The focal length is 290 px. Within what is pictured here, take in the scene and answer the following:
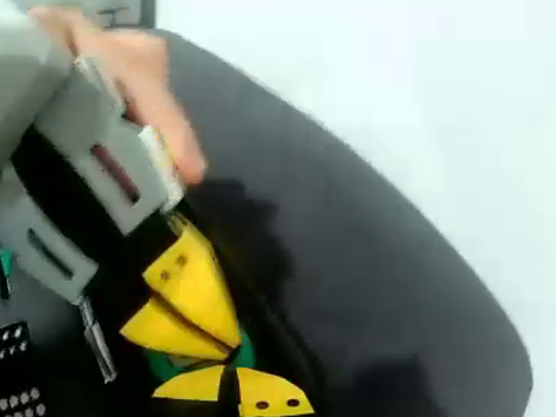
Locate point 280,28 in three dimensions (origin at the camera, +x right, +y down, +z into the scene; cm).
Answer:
(1.4, -29.4, 40.9)

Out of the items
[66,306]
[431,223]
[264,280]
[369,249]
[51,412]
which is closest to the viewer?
[51,412]

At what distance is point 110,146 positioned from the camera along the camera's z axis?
0.289 ft

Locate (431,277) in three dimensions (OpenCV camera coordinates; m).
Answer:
(0.144, 0.059, 0.237)

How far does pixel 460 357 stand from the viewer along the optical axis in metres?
0.180

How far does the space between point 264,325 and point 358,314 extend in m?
0.075

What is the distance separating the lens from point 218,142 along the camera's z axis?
0.293m

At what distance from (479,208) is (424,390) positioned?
20.2 cm

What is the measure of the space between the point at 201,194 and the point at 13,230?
15.4 cm

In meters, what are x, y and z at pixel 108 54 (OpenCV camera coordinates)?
(-0.067, -0.066, 0.093)

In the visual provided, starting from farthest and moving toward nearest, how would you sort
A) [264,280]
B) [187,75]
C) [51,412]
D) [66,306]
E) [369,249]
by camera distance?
[187,75] > [369,249] > [264,280] > [66,306] > [51,412]

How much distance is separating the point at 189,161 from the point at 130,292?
5.8cm

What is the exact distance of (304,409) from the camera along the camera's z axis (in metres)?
0.072

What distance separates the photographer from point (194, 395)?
7.1 cm

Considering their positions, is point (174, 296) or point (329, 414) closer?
point (174, 296)

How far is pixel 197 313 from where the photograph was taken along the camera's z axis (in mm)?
105

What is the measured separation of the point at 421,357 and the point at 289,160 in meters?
0.224

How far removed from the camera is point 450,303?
220mm

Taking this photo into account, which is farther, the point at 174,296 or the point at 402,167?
the point at 402,167

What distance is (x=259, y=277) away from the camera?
18.6 cm

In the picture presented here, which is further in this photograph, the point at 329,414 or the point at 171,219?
the point at 329,414

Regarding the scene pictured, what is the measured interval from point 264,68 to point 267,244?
0.382 m

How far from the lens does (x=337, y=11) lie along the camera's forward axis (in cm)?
31.7
